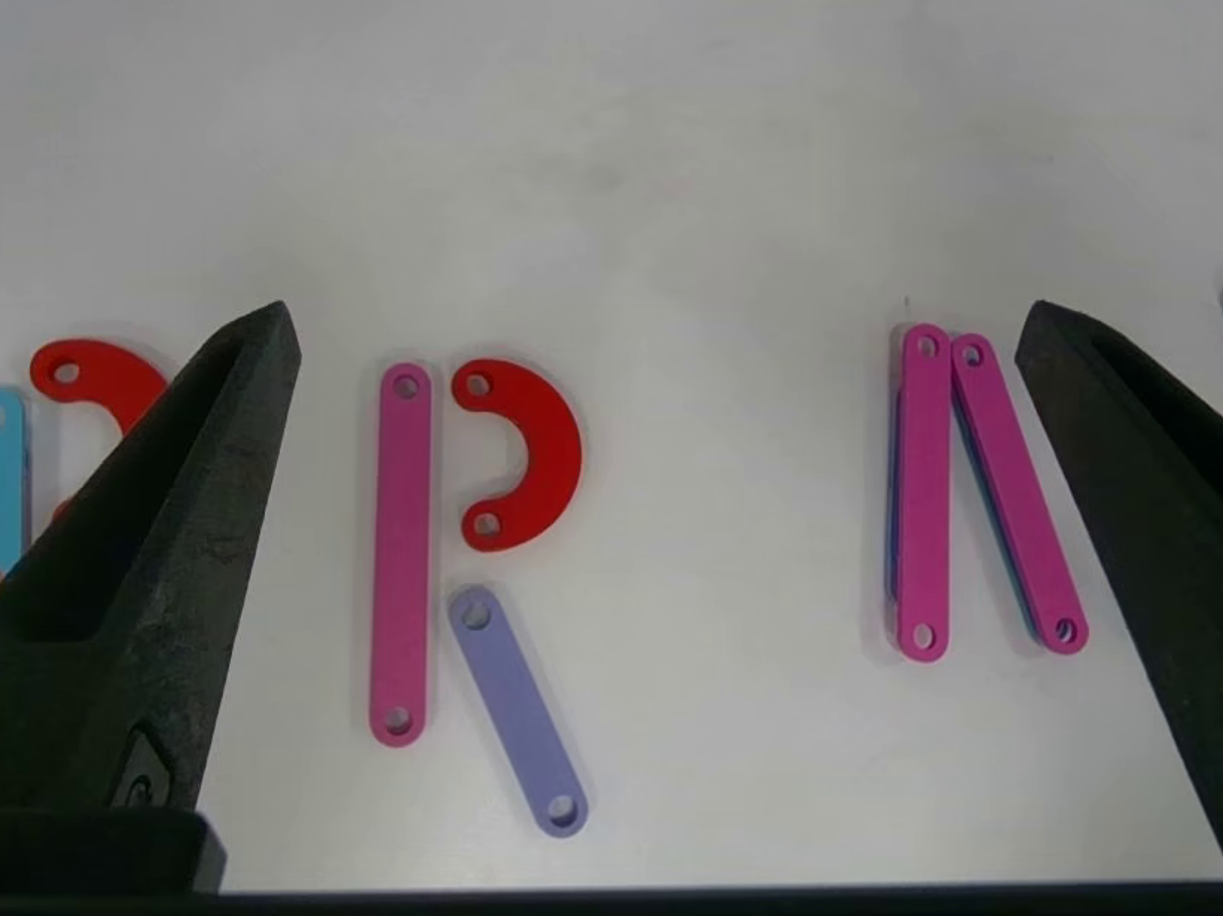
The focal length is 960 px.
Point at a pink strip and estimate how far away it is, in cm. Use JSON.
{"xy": [1054, 608], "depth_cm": 36.8}
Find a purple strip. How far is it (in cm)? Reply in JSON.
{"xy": [512, 698], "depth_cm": 32.5}
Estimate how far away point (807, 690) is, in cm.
35.2
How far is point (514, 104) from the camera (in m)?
0.383
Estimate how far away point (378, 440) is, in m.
0.337
